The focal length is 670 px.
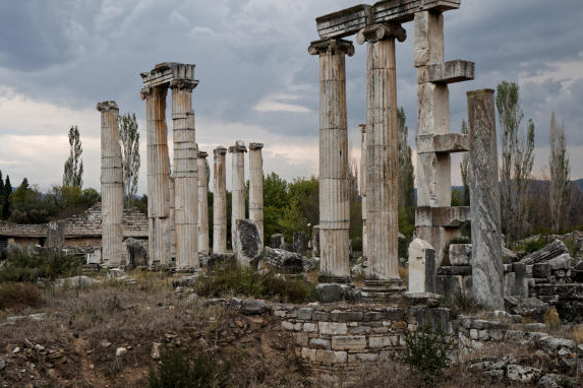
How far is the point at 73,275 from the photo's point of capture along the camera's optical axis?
20719mm

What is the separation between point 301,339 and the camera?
41.6 feet

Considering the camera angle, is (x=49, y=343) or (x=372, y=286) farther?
(x=372, y=286)

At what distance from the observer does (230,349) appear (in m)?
11.9

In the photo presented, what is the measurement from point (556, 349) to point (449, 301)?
429 centimetres

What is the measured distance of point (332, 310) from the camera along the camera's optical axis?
12680 mm

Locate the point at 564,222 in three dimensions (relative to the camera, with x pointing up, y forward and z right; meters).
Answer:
(-2.06, 48.54, 19.31)

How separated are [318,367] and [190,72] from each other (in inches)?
488

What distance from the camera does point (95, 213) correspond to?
144ft

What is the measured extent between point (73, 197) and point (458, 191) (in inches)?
1316

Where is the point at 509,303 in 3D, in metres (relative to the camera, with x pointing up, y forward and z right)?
(-2.08, 12.96, 4.14)

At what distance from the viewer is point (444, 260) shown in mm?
14435

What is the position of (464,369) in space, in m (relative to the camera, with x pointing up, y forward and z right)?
(-2.32, 8.96, 2.28)

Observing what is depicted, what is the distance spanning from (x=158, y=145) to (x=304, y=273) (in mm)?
6865

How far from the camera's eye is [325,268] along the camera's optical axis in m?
16.8

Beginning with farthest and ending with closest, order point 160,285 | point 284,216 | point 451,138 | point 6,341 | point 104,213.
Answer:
point 284,216, point 104,213, point 160,285, point 451,138, point 6,341

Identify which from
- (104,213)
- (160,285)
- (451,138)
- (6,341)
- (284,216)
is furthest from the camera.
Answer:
(284,216)

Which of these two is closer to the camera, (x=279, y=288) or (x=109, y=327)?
(x=109, y=327)

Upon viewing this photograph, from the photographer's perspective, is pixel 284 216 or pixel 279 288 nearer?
pixel 279 288

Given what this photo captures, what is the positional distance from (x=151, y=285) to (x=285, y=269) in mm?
5289

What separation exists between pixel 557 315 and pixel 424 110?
17.0 ft

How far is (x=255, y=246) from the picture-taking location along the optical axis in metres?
23.4

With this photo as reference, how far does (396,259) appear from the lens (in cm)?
1604
